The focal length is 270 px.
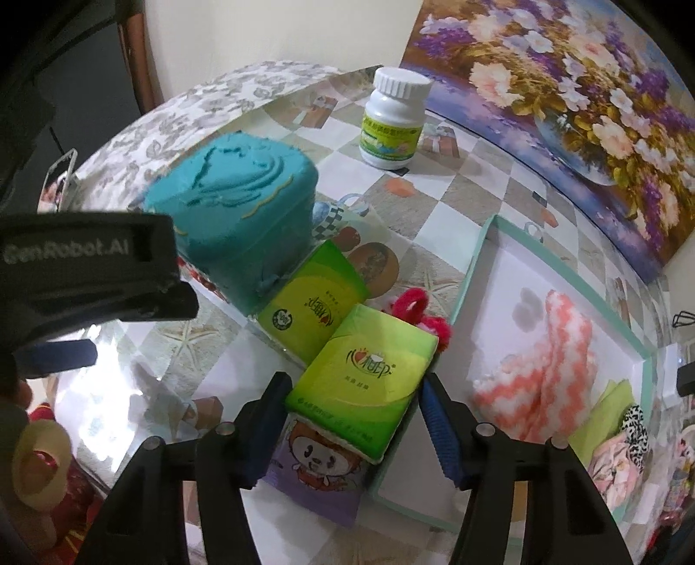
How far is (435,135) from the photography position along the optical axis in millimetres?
294

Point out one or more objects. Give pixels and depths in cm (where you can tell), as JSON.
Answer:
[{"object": "white pill bottle", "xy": [393, 126], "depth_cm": 19.5}, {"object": "teal plastic box", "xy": [234, 208], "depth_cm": 9.9}, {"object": "purple cartoon-printed tissue pack", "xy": [316, 469], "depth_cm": 11.9}, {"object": "red fluffy hair tie", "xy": [413, 304]}, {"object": "pink-and-white fluffy cloth", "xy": [552, 360], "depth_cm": 12.5}, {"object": "green tissue pack", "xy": [365, 373], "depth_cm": 10.6}]

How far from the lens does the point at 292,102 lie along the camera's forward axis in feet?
0.869

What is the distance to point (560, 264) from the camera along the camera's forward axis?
189 mm

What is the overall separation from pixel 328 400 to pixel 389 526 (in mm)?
108

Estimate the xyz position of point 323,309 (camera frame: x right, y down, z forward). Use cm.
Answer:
(-1.6, 0.2, 14.6)

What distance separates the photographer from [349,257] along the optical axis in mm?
197

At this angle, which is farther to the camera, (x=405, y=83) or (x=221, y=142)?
(x=405, y=83)

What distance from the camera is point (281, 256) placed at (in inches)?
5.42

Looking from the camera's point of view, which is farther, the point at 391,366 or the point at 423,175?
the point at 423,175

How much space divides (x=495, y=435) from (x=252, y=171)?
0.472 ft

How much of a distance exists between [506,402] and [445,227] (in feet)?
0.516

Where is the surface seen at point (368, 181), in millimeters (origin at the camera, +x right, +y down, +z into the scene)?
(16, -119, 235)

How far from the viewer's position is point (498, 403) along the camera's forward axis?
13.3 cm

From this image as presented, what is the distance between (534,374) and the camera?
0.131m

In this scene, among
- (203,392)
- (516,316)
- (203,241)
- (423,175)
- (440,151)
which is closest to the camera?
(203,241)

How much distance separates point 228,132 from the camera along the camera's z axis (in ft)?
0.728

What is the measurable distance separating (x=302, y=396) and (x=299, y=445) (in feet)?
0.149
